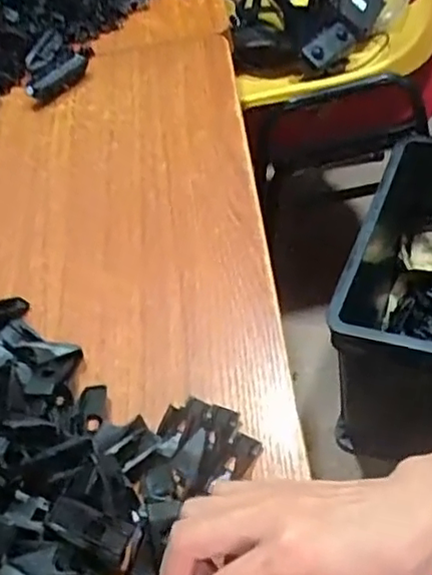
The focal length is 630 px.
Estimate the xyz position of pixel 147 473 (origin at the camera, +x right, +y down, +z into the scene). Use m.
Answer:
(-0.038, 0.105, 0.353)

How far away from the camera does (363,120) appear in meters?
0.993

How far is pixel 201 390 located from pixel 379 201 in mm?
561

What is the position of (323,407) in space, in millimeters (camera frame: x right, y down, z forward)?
(181, 203, 1040)

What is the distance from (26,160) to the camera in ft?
1.972

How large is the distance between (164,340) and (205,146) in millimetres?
203

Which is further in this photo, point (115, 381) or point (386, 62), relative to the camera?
point (386, 62)

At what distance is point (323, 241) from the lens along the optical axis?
1001 millimetres

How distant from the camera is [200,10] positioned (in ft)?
2.450

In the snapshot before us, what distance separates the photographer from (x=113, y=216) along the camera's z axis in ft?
1.731

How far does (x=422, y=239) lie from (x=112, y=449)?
836 mm

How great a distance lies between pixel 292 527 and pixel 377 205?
0.673m

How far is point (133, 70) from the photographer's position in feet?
2.202

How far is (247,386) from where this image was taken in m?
0.390

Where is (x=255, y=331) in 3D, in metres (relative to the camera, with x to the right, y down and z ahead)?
(0.026, 0.029, 0.415)

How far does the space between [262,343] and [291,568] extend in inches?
6.99

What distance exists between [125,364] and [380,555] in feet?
0.712

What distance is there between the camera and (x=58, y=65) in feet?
2.267

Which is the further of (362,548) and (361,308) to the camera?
(361,308)

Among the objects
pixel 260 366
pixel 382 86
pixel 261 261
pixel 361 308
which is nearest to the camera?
pixel 260 366

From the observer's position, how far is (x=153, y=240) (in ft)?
1.655

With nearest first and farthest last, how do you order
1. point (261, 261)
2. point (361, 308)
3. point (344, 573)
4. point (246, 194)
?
point (344, 573) < point (261, 261) < point (246, 194) < point (361, 308)

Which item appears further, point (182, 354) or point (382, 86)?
point (382, 86)
